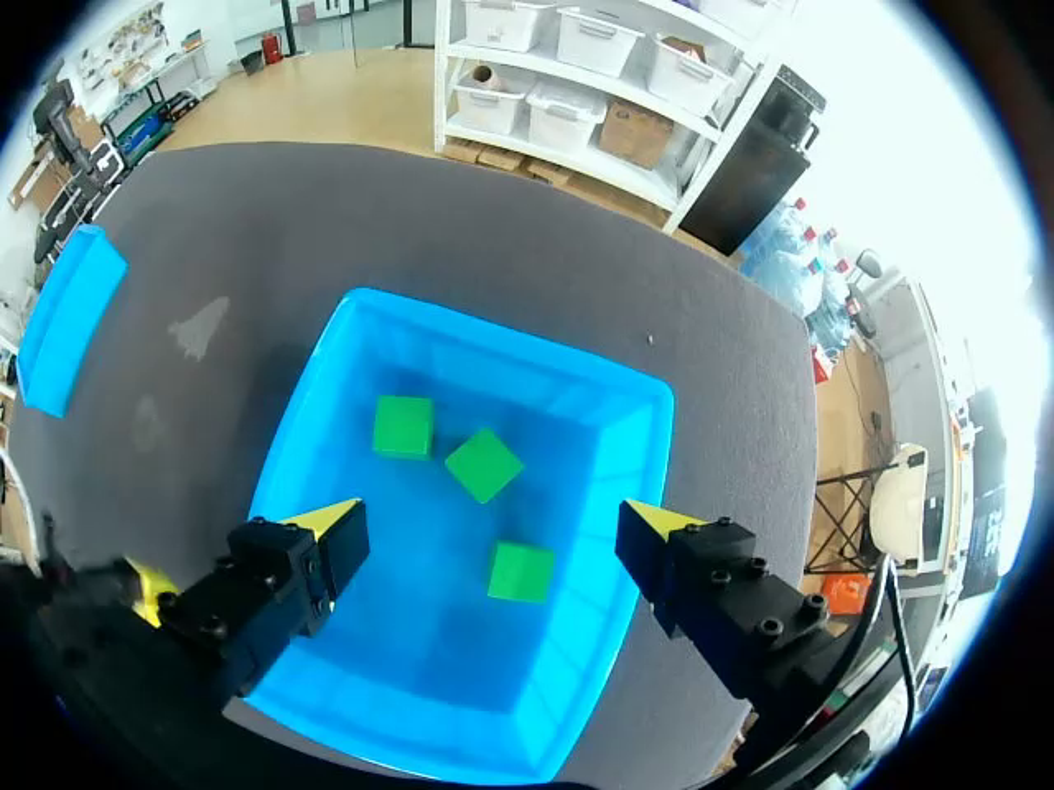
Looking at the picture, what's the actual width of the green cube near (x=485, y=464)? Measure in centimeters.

About 2.9 centimetres, judging by the image.

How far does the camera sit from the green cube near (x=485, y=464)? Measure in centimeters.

It's 16.8 centimetres away.

